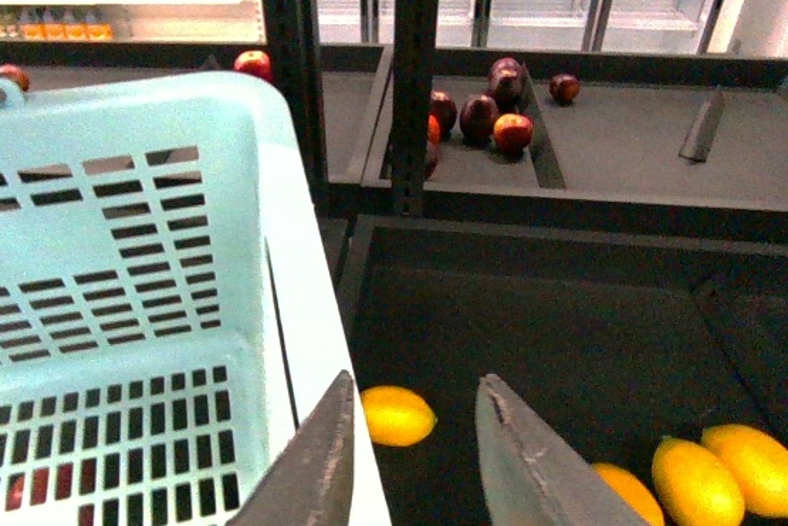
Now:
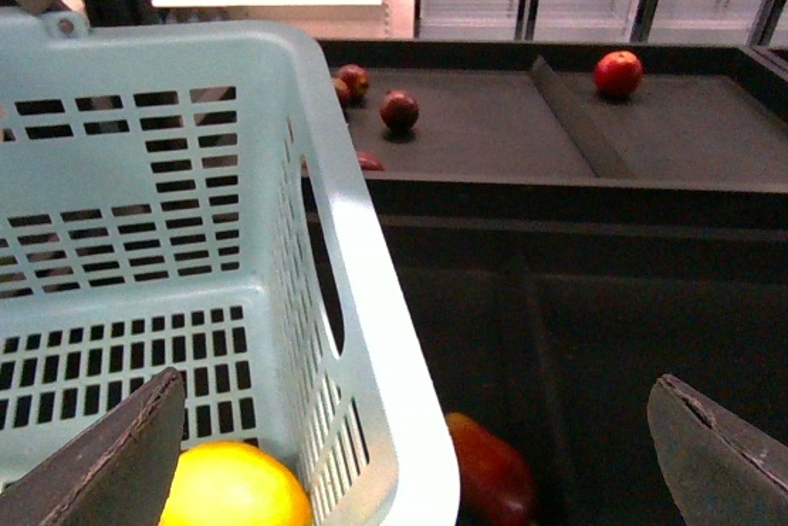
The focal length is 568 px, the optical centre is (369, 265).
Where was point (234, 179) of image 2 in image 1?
[206, 239]
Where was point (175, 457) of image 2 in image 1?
on the gripper
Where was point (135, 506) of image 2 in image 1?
on the gripper
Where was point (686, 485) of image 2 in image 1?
on the gripper
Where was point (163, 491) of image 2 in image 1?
on the gripper
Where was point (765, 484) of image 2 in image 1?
on the gripper
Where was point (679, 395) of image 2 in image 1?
on the gripper
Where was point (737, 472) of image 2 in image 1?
on the gripper
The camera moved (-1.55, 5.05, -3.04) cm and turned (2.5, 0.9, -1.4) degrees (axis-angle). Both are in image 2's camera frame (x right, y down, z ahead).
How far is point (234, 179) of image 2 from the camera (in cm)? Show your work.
Same point in image 1: (206, 239)
Lens distortion: small
Corrected for the turn = (206, 239) rotated by (-2.5, -0.9, 1.4) degrees = (197, 260)
Shift in y = 260 - 179 = 81 px
Pixels from centre = 260 - 265 = -5 px
Depth = (focal length * move down - pixels from centre * move ahead) / shift = (568 * 5.05 - (-5) * (-3.04)) / 81 = (2868.4 - 15.2) / 81 = 2853.2 / 81 = 35.2 cm
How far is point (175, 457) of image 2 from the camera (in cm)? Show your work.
Same point in image 1: it moves with the camera, so can't triangulate
Depth: about 9.6 cm
